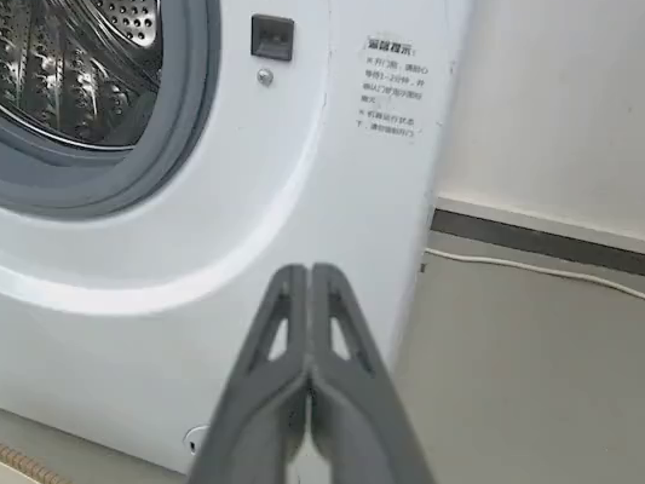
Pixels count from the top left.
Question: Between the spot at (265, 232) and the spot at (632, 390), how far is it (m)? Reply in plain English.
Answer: Straight-line distance, the spot at (632, 390) to the spot at (265, 232): 0.595 m.

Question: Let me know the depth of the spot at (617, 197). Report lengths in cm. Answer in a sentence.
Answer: The depth of the spot at (617, 197) is 84.5 cm.

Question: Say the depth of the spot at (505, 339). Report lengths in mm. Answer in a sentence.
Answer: The camera is separated from the spot at (505, 339) by 802 mm.

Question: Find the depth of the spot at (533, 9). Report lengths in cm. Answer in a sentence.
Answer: Seen from the camera, the spot at (533, 9) lies at a depth of 74.0 cm.

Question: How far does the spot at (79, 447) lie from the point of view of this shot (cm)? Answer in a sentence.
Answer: The spot at (79, 447) is at a depth of 62.5 cm.

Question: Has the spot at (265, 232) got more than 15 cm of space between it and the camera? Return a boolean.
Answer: True

